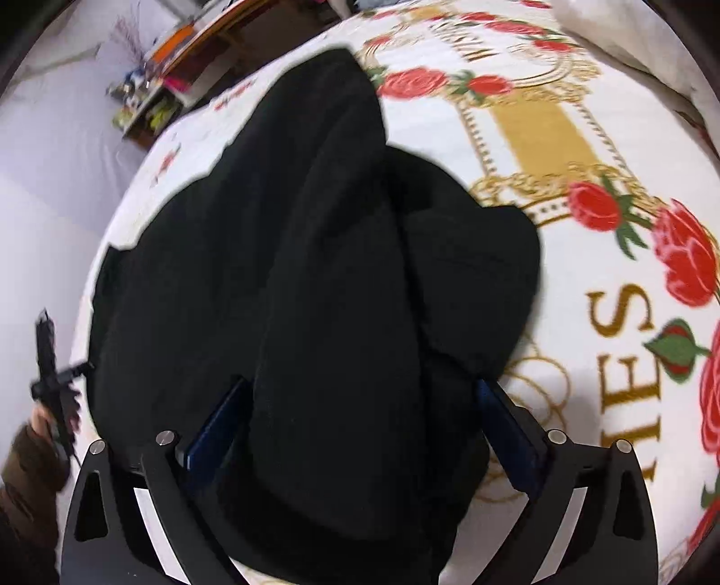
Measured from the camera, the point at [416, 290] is 13.4 cm away.
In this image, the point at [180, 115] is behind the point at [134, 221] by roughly 56.2 cm.
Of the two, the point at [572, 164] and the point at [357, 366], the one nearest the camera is the point at [357, 366].
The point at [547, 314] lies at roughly 14.1 cm from the camera.
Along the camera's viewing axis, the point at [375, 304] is 12.4 cm out.
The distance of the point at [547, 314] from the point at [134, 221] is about 93.1 cm.
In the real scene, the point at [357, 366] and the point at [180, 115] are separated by 191.9 cm, point to point.
